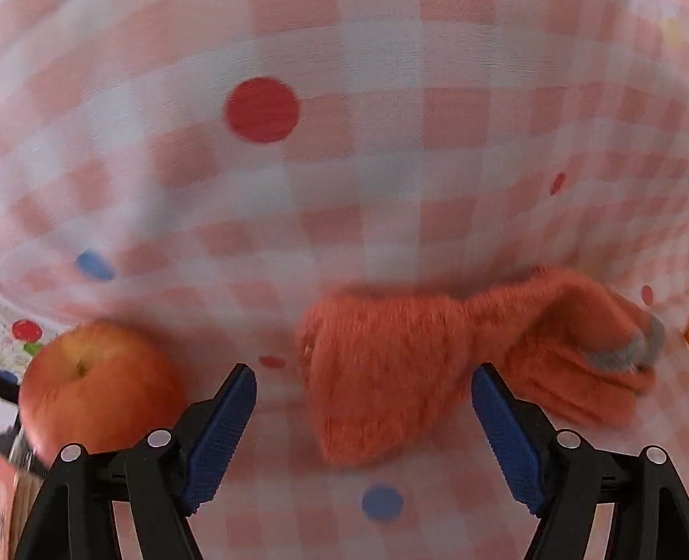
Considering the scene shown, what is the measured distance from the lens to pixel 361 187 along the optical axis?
0.078m

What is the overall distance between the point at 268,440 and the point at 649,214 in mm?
220

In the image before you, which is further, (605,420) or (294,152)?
(605,420)

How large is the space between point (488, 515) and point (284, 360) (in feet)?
0.353

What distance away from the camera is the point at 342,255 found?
94 millimetres

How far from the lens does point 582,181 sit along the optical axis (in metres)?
0.098

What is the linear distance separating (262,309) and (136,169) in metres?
0.064

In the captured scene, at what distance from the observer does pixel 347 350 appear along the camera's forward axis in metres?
0.095

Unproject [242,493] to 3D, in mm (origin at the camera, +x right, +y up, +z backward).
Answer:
(-43, -87, -116)

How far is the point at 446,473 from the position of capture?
0.115m

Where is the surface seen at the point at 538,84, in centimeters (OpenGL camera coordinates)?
(4.6, 4.7, -6.2)

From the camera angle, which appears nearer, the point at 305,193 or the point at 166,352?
the point at 305,193

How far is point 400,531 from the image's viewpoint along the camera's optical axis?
98 mm

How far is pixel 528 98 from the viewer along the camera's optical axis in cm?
6.4

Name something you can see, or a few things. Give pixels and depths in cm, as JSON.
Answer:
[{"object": "red apple", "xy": [100, 391], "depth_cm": 9.6}, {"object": "fuzzy orange gloves", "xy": [447, 369], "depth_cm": 10.2}]

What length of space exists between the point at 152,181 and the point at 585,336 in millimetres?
152

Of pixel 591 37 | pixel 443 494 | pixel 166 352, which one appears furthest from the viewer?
pixel 166 352

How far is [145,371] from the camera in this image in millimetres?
114
